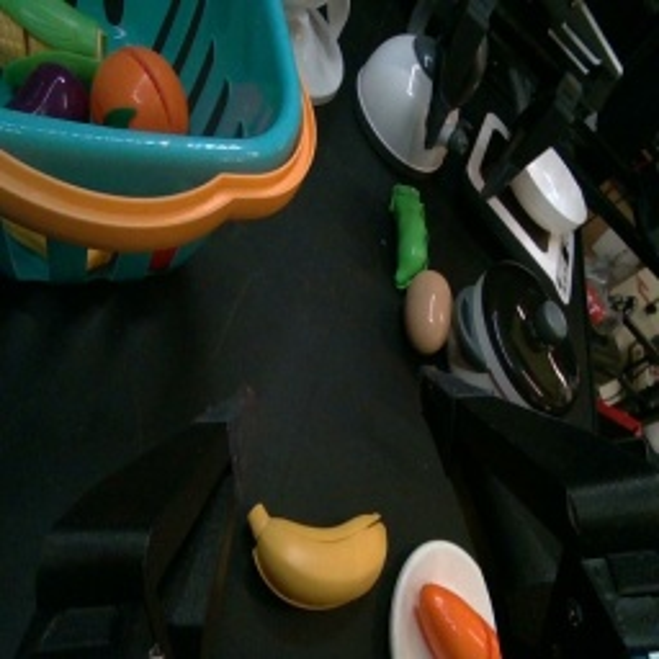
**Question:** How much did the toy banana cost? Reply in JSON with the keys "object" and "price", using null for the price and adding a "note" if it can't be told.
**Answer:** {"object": "toy banana", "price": null, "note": "The price can't be told from the photo."}

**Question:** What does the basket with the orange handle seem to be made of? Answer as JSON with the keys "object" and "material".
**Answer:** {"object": "basket with the orange handle", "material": "plastic"}

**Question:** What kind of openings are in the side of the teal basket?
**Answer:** Long, narrow slots

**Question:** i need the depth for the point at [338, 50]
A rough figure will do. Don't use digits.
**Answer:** Four hundred forty-seven millimetres

